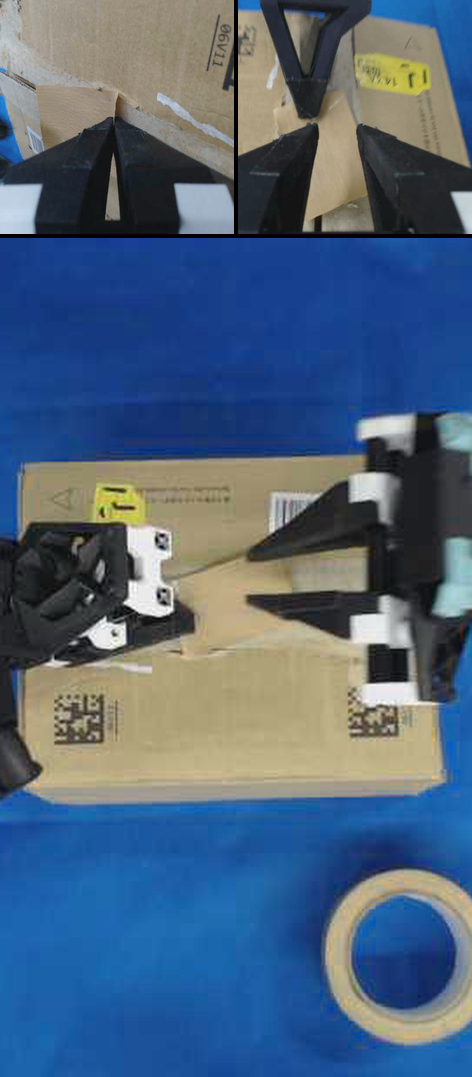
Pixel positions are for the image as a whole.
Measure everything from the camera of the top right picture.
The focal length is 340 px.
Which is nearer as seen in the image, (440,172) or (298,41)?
(440,172)

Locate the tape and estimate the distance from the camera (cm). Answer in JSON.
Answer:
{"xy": [331, 162], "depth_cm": 21.1}

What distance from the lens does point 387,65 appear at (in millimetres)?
275

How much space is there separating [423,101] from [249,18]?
154 mm

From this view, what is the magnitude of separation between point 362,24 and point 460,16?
0.807 feet

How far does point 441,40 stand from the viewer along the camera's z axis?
1.487ft

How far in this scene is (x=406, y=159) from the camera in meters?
0.110

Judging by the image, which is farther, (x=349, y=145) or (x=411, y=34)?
(x=411, y=34)

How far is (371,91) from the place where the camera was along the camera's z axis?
0.257m

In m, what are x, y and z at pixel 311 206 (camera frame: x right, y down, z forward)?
(-0.025, 0.051, 0.194)

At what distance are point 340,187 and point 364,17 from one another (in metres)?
0.103

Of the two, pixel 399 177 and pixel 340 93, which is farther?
pixel 340 93

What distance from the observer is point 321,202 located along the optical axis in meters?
0.196

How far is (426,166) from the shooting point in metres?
0.103

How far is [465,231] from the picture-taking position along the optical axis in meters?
0.080

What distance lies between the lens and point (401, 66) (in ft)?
0.912

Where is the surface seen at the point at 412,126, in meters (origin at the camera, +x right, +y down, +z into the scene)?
(0.041, 0.007, 0.248)

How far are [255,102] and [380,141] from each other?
0.432ft
